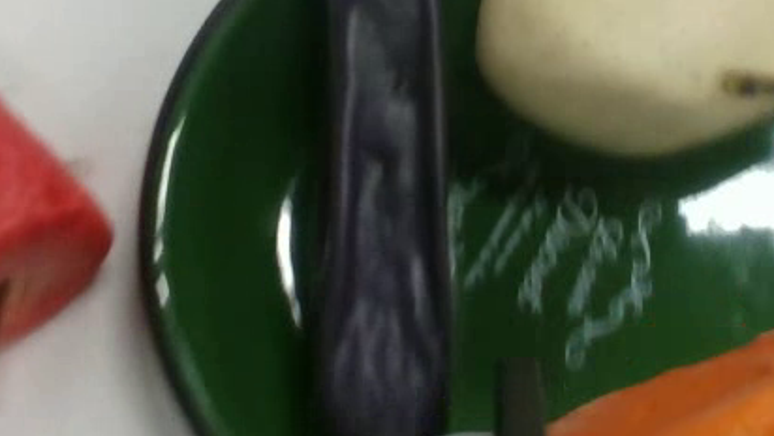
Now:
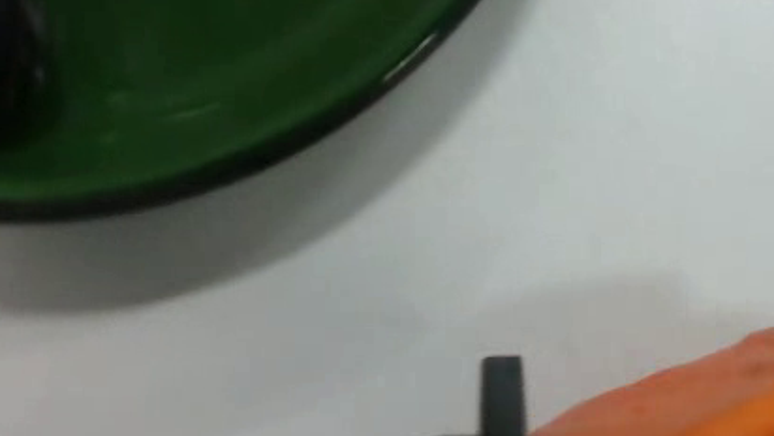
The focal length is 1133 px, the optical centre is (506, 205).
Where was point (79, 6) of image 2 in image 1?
[463, 410]
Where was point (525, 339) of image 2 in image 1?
out of view
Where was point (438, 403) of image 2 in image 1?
out of view
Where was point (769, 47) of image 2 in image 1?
out of view
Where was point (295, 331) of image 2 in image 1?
out of view
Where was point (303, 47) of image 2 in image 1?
out of view
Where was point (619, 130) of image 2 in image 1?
out of view
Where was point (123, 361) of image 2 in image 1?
out of view
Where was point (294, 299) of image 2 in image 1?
out of view
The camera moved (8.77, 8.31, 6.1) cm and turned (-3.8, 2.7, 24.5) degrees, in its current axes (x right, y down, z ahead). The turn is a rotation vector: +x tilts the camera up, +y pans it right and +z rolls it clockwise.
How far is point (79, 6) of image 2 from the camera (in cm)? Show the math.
Match in image 1: (463, 410)
Lens distortion: small
With the camera's turn undone = (463, 410) rotated by (3.8, -2.7, -24.5) degrees = (484, 346)
Disparity in x = 484 - 79 = 405 px
Pixels from centre = 484 - 506 = -22 px
Depth = (focal length × move right - pixels from centre × move ahead) / disparity = (1133 × 8.77 - (-22) × 6.1) / 405 = (9936.41 - (-134.2)) / 405 = 10070.61 / 405 = 24.9 cm
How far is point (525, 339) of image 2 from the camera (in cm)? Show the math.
Match in image 1: out of view, so can't triangulate
Depth by eye ≈ 23.5 cm
